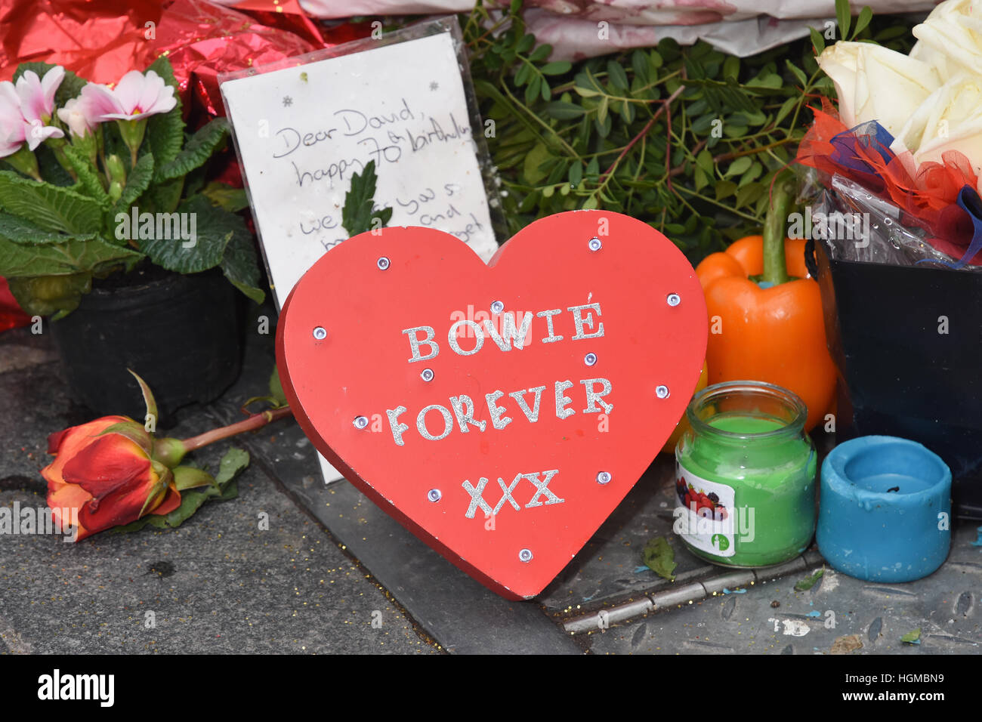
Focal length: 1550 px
- Give the depth of the handwritten note card near (x=350, y=134) relative to the camera. Reply in plain English.
- From where the picture was taken, the handwritten note card near (x=350, y=134) is about 846mm away.
- Now find how far the glass candle jar near (x=745, y=476) is from the surface at (x=242, y=228). Reply in plain English.
- The distance of the surface at (x=242, y=228) from the glass candle jar near (x=745, y=476) is about 320mm.
- So how far away from us is the glass candle jar in this picture? Reply in plain English.
- Looking through the camera, the glass candle jar is about 729mm away.
- distance from camera to the red heart plaque? Reply in plain English.
- The scene depth at the red heart plaque is 719mm.
- Measure the straight-line distance from the handwritten note card near (x=350, y=134) to the black plastic pot near (x=151, y=344). Reply in plain English.
- Between the handwritten note card near (x=350, y=134) and the black plastic pot near (x=151, y=344), the distance is 165mm.
- Need the closer of the surface at (x=770, y=99) and the blue candle holder to the camera. Reply in plain English.
- Looking at the surface at (x=770, y=99) and the blue candle holder, what sits nearer the lens is the blue candle holder.
- Looking at this photo, what's the depth of the orange bell pepper? Reply in plain English.
- The camera is separated from the orange bell pepper by 818mm.
